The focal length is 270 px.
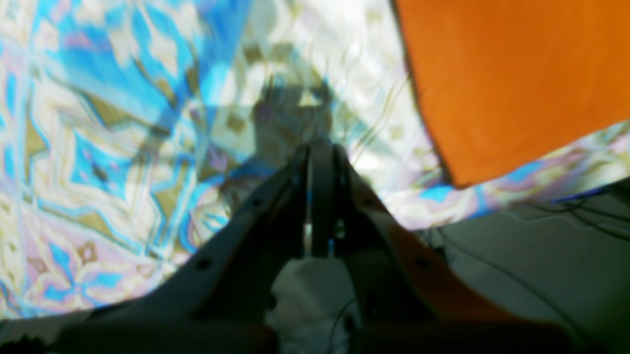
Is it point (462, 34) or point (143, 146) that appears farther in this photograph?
point (143, 146)

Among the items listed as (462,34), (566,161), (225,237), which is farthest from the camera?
(566,161)

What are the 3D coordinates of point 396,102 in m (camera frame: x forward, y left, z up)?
(0.124, -0.036, 0.036)

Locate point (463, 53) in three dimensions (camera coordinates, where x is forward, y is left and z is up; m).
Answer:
(0.112, -0.061, 0.053)

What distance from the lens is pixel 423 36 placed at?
111 mm

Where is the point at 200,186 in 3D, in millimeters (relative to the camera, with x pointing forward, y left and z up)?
(148, 66, -4)

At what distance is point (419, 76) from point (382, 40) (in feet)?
0.074

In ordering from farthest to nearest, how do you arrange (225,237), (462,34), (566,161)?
1. (566,161)
2. (462,34)
3. (225,237)

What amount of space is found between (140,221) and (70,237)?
0.184 feet

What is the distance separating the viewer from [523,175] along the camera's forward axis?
0.441ft

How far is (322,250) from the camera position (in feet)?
0.324

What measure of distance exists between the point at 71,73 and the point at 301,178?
12.8 centimetres

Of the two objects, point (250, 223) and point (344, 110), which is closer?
point (250, 223)

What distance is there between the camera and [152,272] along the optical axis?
176 mm

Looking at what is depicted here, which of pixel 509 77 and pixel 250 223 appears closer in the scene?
pixel 250 223

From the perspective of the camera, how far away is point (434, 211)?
5.76 inches

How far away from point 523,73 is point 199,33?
141 mm

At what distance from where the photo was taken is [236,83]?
0.124m

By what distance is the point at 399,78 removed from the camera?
0.119m

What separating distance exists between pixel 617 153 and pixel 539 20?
0.272 ft

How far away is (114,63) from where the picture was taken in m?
0.124

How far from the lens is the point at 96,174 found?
150 millimetres

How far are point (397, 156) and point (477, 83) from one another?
4.6 cm
